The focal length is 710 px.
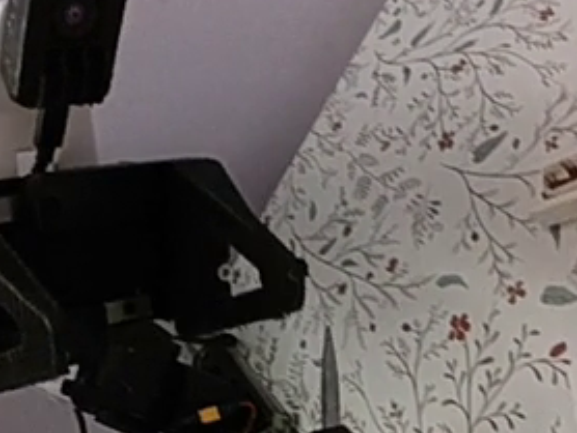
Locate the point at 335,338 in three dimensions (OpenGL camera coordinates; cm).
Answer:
(3.6, -9.4, -53.8)

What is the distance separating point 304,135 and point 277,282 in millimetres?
592

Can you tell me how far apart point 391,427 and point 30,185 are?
302 millimetres

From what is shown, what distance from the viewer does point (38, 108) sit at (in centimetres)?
22.7

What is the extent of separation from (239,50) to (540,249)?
0.446m

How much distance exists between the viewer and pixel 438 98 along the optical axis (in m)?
0.569

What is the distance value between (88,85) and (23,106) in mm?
24

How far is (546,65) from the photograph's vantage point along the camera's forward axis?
1.555ft

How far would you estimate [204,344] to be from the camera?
26.22 inches

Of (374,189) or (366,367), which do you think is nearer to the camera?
(366,367)

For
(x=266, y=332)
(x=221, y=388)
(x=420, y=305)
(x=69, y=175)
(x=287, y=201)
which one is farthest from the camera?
(x=287, y=201)

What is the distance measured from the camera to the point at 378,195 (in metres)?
0.578

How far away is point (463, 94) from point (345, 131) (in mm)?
160

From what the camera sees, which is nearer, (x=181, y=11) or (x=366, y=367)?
(x=366, y=367)

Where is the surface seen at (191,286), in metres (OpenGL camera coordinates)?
(-0.035, -0.025, -0.256)

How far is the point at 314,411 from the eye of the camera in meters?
0.515

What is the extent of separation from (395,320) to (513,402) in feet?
0.434

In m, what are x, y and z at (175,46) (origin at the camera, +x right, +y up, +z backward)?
(-0.118, 0.178, -0.722)

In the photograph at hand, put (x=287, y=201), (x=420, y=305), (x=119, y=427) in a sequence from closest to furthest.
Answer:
1. (x=420, y=305)
2. (x=119, y=427)
3. (x=287, y=201)

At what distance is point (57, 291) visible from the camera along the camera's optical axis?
242 mm

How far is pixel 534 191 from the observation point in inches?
16.85

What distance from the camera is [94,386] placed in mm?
511

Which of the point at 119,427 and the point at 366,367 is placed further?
the point at 119,427
